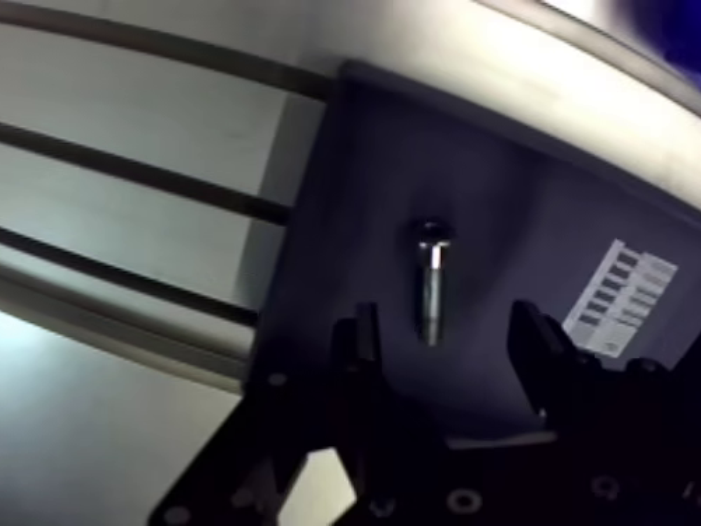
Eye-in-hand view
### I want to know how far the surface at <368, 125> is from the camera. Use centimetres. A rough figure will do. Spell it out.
Seventeen centimetres

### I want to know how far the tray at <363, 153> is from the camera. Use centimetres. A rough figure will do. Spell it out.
Eighteen centimetres

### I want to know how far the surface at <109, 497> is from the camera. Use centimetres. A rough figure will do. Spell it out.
Twenty-eight centimetres

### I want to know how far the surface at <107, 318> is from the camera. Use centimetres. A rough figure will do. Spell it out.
Twenty-three centimetres

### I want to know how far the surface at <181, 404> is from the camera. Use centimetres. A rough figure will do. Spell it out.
Twenty-three centimetres

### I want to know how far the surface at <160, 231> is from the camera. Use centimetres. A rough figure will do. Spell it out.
Twenty centimetres

